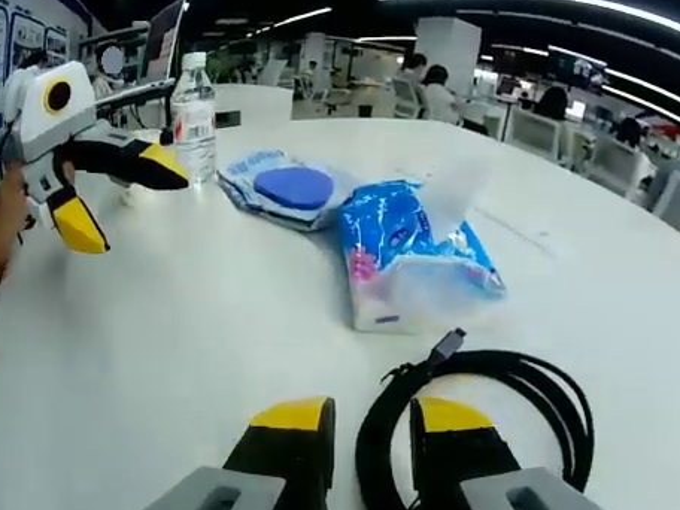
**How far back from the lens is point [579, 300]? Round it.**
approx. 23 centimetres

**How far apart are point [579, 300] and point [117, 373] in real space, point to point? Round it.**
approx. 37 centimetres

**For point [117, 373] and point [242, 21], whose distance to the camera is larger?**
point [242, 21]

